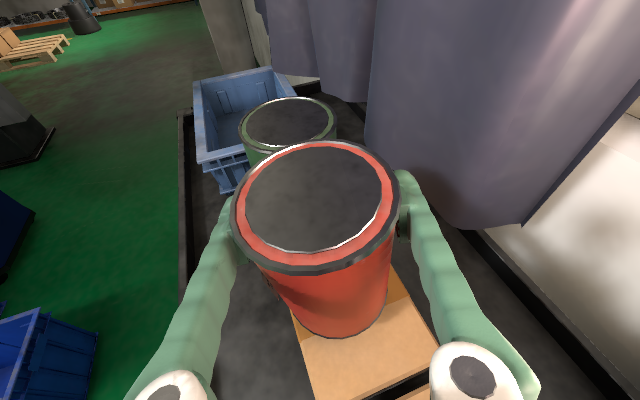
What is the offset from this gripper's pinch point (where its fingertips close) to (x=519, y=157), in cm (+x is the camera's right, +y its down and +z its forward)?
(14.0, -3.3, 0.6)

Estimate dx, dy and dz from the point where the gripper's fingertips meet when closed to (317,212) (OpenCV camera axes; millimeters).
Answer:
(-1, 3, -48)

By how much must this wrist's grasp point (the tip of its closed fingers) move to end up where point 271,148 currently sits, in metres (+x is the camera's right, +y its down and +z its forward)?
(-0.049, -0.056, 0.087)

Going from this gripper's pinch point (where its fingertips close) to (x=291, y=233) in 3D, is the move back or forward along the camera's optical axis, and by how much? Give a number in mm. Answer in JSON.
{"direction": "back", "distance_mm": 53}

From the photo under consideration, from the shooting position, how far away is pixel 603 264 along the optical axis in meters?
0.281

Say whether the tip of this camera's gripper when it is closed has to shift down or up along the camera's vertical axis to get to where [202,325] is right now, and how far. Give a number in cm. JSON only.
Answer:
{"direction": "down", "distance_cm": 4.2}

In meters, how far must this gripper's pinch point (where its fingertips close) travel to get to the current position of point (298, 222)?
0.051

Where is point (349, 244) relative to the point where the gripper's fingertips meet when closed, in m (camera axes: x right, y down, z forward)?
(0.014, 0.017, -0.059)

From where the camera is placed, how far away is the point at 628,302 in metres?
0.270

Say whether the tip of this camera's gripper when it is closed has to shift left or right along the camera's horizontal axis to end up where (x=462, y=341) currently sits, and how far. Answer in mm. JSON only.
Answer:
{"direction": "right", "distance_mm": 37}

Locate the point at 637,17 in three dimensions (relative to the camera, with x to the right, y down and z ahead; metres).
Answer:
(0.146, -0.084, 0.120)

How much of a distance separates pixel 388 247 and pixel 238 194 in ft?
0.287

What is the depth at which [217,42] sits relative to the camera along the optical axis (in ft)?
8.768

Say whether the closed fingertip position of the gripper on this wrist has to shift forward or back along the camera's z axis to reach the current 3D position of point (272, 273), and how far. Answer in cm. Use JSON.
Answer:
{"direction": "back", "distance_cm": 5.3}

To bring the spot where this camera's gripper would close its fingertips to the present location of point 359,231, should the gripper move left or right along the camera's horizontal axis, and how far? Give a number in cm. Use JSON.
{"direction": "right", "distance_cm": 1.8}

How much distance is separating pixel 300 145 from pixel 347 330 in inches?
5.50

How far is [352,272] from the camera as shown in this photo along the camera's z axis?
0.399ft

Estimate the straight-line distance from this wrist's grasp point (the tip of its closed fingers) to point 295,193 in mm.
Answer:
40

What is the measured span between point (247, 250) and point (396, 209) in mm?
73

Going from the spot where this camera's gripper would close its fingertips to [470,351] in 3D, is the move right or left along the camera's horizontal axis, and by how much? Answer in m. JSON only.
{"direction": "right", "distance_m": 0.038}
